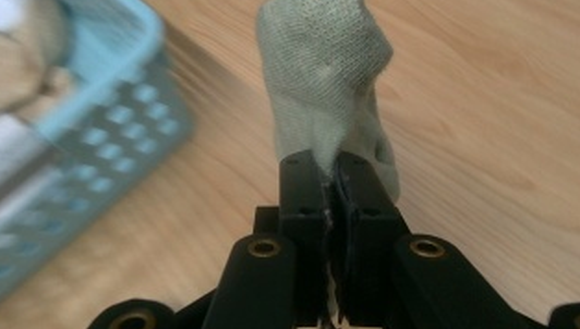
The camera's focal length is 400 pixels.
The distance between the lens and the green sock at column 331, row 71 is eight centimetres.
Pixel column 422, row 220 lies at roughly twenty centimetres from the camera.
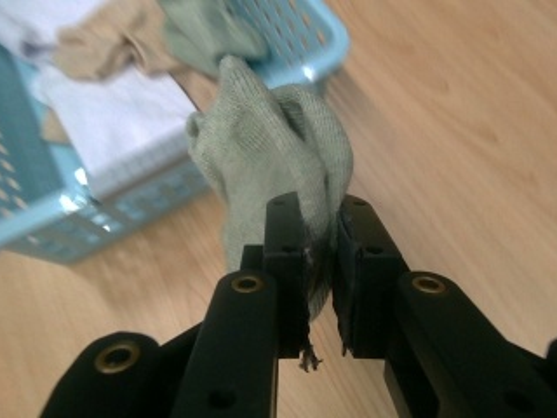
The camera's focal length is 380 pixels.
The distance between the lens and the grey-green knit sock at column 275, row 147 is ten centimetres.
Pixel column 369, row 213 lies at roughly nine centimetres from the camera.
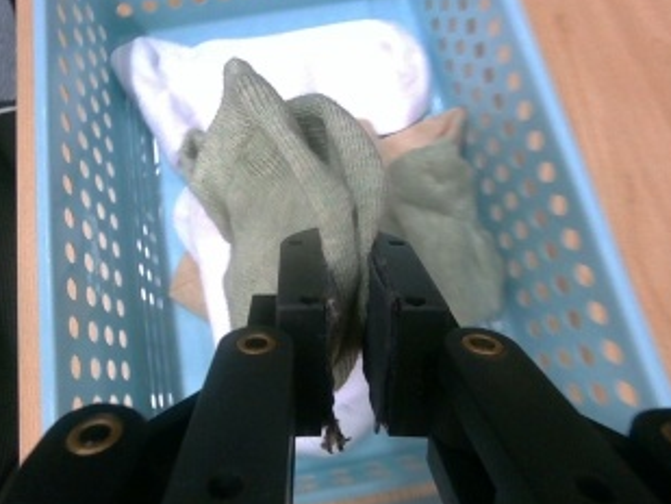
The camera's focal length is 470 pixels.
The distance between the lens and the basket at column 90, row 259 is twenty centimetres.
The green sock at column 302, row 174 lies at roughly ten centimetres from the camera.
